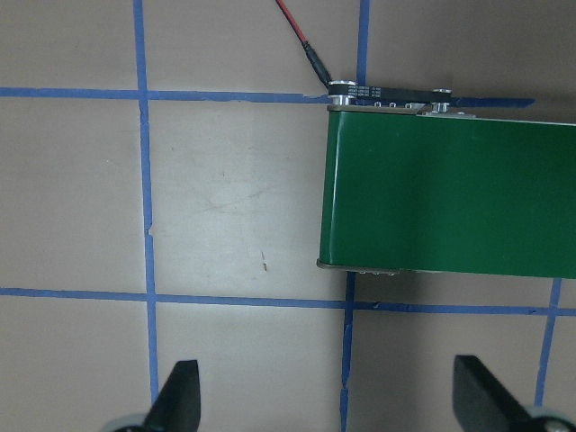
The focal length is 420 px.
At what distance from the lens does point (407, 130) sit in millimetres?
387

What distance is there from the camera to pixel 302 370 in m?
0.520

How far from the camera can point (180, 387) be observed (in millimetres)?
125

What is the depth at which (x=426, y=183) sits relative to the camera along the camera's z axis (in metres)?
0.398

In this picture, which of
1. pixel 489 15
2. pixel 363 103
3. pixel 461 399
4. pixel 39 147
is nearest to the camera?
pixel 461 399

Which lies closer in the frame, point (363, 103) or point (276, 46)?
point (363, 103)

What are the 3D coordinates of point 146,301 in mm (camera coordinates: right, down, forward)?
(-176, 102, 508)

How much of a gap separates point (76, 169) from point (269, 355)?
1.042ft

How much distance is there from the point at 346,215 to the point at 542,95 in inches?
10.00

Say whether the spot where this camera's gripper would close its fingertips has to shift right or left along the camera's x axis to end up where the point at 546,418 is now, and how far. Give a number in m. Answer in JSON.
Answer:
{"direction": "right", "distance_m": 0.052}

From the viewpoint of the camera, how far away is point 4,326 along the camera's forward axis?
0.522 m

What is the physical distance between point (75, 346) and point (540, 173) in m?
0.563

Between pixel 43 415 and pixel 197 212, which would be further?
pixel 43 415

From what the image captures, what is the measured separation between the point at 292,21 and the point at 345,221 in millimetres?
218

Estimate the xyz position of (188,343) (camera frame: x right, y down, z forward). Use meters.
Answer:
(-0.126, 0.156, 0.518)

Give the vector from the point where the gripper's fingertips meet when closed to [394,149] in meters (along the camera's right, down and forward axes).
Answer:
(0.085, -0.121, 0.231)

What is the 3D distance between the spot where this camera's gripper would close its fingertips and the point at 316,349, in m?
0.369

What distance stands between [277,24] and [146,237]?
28.0 cm

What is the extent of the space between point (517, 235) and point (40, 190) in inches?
20.47

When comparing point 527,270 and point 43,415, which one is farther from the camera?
point 43,415

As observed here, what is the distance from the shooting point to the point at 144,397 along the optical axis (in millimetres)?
535

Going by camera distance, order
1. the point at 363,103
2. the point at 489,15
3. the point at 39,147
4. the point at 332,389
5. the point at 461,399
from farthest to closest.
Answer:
the point at 332,389 → the point at 39,147 → the point at 489,15 → the point at 363,103 → the point at 461,399

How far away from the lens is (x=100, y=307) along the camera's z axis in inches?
20.17

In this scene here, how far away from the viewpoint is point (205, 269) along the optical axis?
49.8 centimetres

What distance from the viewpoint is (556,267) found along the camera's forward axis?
1.340 feet

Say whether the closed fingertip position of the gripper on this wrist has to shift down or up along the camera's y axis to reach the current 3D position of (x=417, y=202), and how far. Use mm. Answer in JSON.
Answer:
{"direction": "up", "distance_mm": 72}

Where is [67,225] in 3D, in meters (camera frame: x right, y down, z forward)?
(-0.264, 0.009, 0.493)
